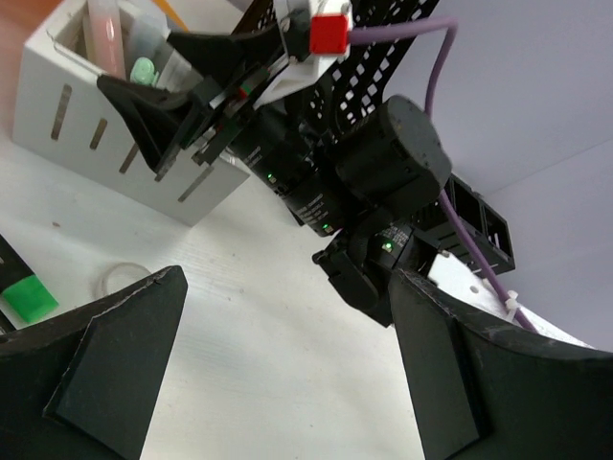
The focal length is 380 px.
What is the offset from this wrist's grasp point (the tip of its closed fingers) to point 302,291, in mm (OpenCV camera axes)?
(9, 61, 353)

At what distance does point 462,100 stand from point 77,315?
2.825 ft

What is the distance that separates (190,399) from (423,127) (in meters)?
0.319

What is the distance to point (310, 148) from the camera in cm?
27.1

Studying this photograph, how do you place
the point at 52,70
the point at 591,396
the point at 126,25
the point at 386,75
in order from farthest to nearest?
the point at 386,75, the point at 126,25, the point at 52,70, the point at 591,396

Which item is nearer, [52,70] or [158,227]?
[52,70]

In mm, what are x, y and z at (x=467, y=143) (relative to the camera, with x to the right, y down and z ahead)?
(409, -219, 907)

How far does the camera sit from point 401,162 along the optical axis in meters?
0.231

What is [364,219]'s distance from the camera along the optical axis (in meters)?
0.272

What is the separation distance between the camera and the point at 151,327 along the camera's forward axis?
0.119 meters

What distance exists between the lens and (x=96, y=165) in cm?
36.1

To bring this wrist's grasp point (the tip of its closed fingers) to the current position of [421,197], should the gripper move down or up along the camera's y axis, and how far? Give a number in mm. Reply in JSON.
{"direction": "up", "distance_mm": 40}

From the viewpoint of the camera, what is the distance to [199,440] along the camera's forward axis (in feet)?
1.162

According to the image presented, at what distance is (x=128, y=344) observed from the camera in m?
0.104

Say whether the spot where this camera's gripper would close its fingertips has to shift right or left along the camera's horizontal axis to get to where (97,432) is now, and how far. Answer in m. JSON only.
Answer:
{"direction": "left", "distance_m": 0.043}

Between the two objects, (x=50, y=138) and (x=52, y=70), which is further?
(x=50, y=138)

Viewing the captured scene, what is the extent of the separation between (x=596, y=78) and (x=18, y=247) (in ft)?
3.171

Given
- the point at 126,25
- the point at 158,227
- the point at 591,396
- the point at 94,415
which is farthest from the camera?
the point at 158,227

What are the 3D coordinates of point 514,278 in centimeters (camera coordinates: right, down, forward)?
(52.3, 10.8, 90.5)

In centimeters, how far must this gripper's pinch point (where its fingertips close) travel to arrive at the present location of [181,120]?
14.3

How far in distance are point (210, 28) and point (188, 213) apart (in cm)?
34.5

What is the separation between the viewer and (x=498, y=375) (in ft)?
0.225

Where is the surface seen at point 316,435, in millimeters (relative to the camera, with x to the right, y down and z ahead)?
(20, 235, 435)

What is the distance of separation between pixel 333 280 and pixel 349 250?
29 mm

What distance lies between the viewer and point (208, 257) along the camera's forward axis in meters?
0.434

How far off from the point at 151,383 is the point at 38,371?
55 millimetres

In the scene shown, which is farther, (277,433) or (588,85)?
(588,85)
